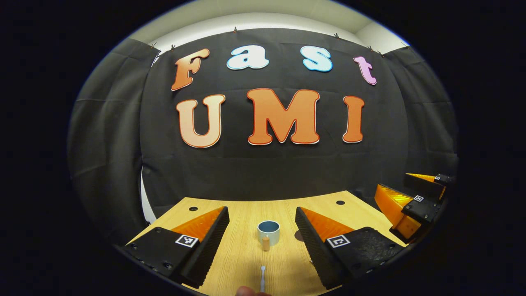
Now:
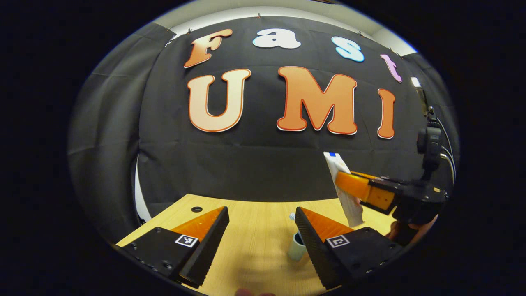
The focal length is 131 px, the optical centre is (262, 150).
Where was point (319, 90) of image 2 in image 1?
[282, 108]
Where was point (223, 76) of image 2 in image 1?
[204, 101]
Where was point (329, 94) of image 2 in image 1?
[291, 111]
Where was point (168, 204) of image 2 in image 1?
[169, 206]
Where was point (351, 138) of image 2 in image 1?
[315, 146]
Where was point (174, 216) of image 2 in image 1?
[174, 216]
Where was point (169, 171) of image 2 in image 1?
[169, 180]
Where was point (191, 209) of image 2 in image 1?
[188, 209]
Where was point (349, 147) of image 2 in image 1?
[314, 154]
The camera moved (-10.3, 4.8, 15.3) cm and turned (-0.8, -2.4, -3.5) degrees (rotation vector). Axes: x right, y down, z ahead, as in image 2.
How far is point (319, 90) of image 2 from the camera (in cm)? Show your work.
Same point in image 1: (282, 108)
Lens distortion: too large to triangulate
Estimated depth ≈ 48.7 cm
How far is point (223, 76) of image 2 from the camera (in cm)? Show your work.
Same point in image 1: (204, 101)
Lens distortion: too large to triangulate
Estimated depth ≈ 51.1 cm
